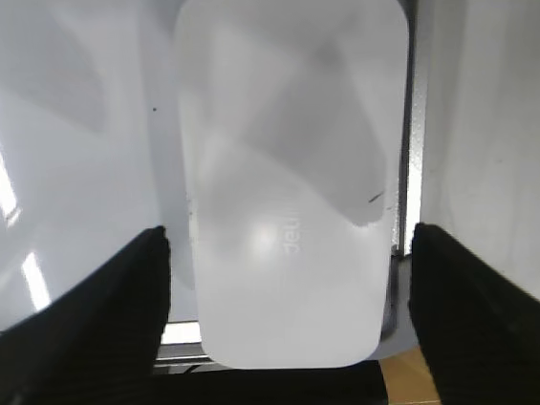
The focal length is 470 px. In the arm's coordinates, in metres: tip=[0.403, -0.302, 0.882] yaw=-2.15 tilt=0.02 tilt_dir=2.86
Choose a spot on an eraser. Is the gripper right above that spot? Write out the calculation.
Eraser: pixel (291, 171)
Spot straight below the gripper: (285, 199)
Gap right in the image ≈ 0.001 m
Gap up in the image ≈ 0.009 m
Image right, in the arm's axes = (cos(yaw), sin(yaw)) = (cos(-2.15), sin(-2.15)) = (-0.547, -0.837)
Image up, in the arm's axes = (-sin(yaw), cos(yaw)) = (0.837, -0.547)
Move = gap right × image right + gap up × image up = 0.001 × (-0.547, -0.837) + 0.009 × (0.837, -0.547) = (0.007, -0.006) m
Target = tip + move = (0.403, -0.302) + (0.007, -0.006) = (0.410, -0.308) m
Length of the move = √(0.007² + (-0.006)²) = 0.009 m
Lined up (within 0.02 m)? 0.009 < 0.02, so yes
